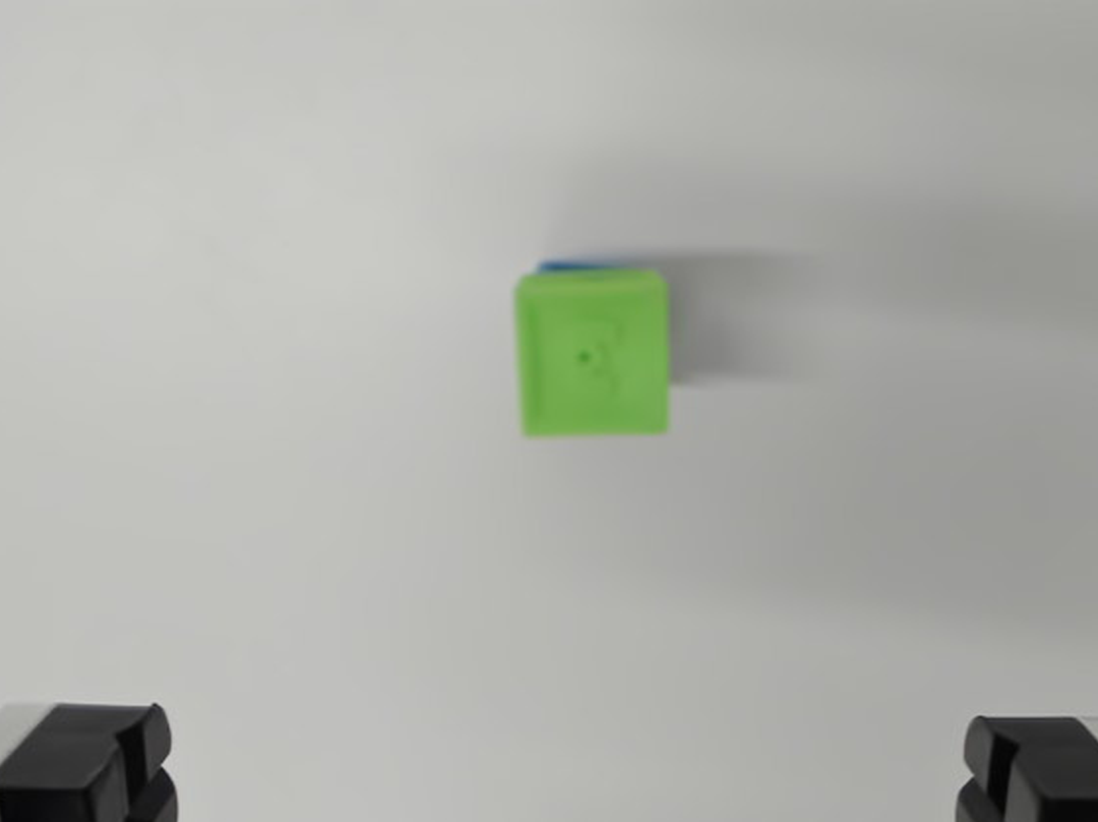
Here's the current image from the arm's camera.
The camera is 46 cm above the table.
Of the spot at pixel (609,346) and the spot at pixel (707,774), the spot at pixel (707,774) is lower.
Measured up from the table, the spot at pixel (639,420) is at 10 cm.
